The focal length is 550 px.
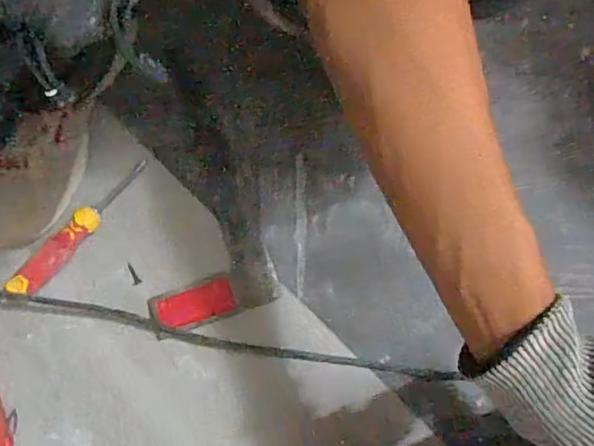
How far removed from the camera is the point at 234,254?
0.569 metres

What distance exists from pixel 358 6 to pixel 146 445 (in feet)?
1.451

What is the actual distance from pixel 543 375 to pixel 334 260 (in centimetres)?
33.3

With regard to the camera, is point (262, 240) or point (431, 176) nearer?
point (431, 176)

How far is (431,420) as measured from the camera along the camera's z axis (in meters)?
0.523

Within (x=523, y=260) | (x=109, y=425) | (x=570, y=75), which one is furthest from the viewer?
(x=570, y=75)

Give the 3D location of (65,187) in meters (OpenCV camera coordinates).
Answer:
(-0.239, -0.037, 0.570)

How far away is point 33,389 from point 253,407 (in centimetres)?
21.4

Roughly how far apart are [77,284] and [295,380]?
0.235 m

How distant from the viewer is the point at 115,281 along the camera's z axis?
0.553m

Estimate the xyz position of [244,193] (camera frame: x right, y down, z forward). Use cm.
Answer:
(-5.6, -3.1, 58.5)

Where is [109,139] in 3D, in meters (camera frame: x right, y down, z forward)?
(-0.198, -0.088, 0.585)

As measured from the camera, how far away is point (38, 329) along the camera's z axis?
0.549 m

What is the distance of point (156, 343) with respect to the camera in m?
0.551

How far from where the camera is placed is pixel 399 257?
1.885ft

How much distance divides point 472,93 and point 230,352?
36.3 cm

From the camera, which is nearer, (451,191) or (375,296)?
(451,191)

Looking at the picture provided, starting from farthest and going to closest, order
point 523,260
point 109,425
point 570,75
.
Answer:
point 570,75
point 109,425
point 523,260

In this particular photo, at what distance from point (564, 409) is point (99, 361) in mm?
440

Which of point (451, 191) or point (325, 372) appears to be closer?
point (451, 191)

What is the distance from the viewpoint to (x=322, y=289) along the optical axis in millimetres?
565

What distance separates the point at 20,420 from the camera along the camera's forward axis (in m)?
0.526

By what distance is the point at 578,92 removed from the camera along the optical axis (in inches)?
26.11
